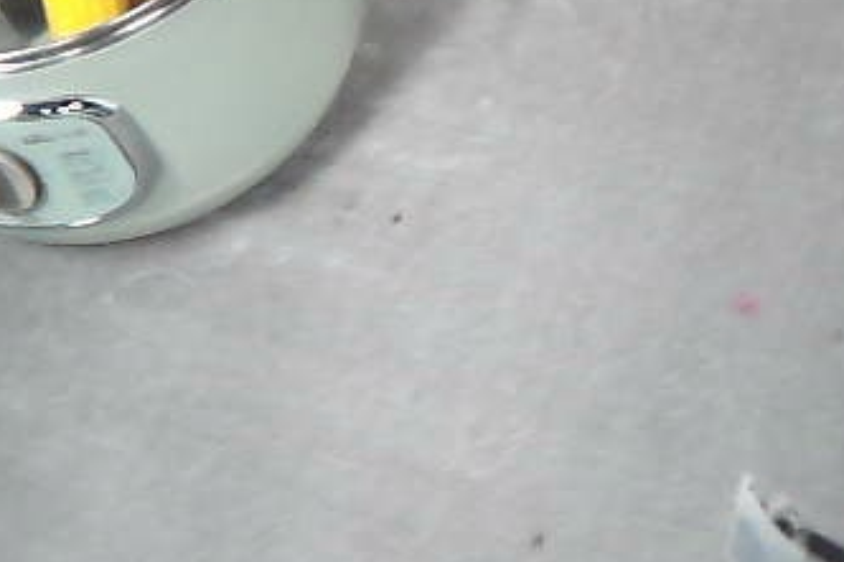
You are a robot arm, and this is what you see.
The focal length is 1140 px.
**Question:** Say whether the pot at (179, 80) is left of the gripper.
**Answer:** yep

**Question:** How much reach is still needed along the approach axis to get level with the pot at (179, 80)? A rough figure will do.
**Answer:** 35 cm

